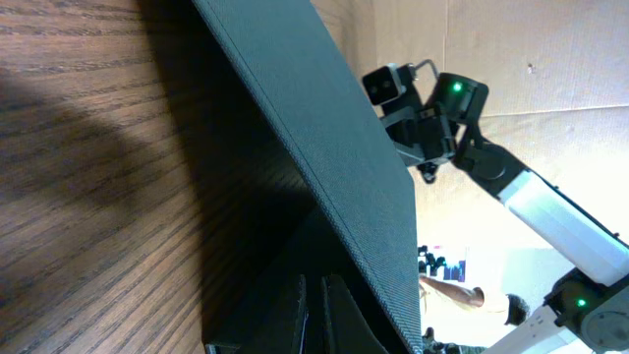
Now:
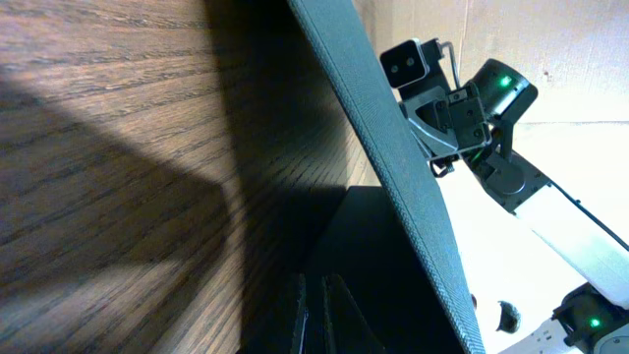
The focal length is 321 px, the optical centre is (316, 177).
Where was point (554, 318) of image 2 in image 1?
[545, 304]
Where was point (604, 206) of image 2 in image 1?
[599, 193]
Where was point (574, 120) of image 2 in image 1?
[561, 109]
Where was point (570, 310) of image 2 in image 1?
[559, 295]
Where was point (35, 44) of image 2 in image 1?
out of view
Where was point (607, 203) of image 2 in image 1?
[601, 189]
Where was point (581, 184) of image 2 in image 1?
[574, 172]
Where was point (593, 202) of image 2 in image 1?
[587, 189]
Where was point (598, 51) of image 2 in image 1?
[579, 40]
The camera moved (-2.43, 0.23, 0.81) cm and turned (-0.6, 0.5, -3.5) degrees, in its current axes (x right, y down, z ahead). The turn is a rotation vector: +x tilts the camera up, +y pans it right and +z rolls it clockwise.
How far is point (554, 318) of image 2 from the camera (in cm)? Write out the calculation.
Same point in image 1: (545, 304)
Lens distortion: small
With the camera's turn undone = (545, 304) rotated by (0.6, -0.5, 3.5) degrees = (532, 313)
Shift in x = 532 - 554 = -22 px
Pixels from centre = 532 - 316 = 216 px
Depth = (focal length * move right - pixels from centre * move ahead) / shift = (321 * (-2.43) - 216 * 0.81) / (-22) = (-780.03 - 174.96) / (-22) = -954.99 / (-22) = 43.4 cm
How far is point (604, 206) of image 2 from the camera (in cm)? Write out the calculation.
Same point in image 1: (599, 193)
Lens distortion: small
With the camera's turn undone = (599, 193) rotated by (0.6, -0.5, 3.5) degrees = (592, 207)
Shift in x = 592 - 604 = -12 px
Pixels from centre = 592 - 316 = 276 px
Depth = (focal length * move right - pixels from centre * move ahead) / shift = (321 * (-2.43) - 276 * 0.81) / (-12) = (-780.03 - 223.56) / (-12) = -1003.59 / (-12) = 83.6 cm
